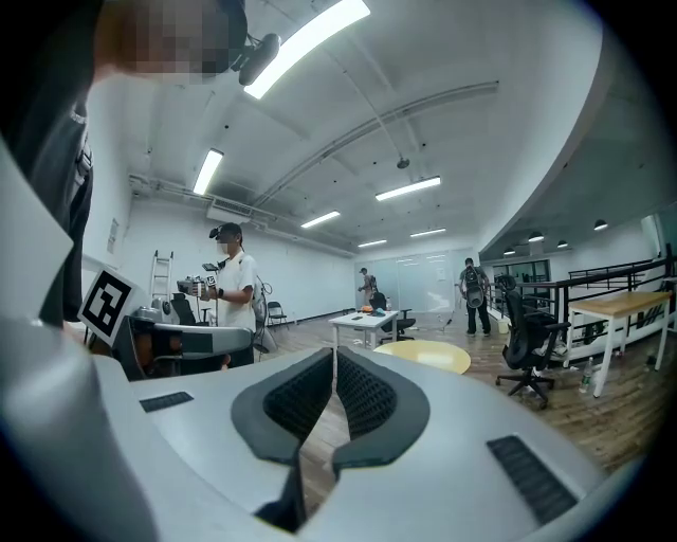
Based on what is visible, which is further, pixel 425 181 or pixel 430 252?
pixel 430 252

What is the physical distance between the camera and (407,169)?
3.111 meters

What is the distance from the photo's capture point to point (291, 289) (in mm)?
5108

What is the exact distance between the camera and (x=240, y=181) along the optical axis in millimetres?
2917

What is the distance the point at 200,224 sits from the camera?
3.120 metres

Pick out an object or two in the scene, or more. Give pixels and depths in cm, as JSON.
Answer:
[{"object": "round desk", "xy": [430, 356], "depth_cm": 83.8}]

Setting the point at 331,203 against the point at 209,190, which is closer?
the point at 209,190

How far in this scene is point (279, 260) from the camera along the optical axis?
4901 millimetres

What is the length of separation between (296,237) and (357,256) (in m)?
3.586

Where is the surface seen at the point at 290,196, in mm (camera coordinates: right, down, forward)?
(-1262, -1965, 4101)

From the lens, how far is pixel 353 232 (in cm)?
719.4

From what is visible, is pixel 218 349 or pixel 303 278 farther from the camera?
pixel 303 278

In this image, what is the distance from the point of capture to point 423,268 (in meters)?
5.834

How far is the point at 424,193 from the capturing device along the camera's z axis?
3.982 meters

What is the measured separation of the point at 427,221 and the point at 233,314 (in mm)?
6704

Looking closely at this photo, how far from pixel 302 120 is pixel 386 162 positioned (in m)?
1.929

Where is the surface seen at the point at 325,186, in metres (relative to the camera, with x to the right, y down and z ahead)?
(-0.281, -2.066, 3.824)

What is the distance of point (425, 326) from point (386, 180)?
3853 mm
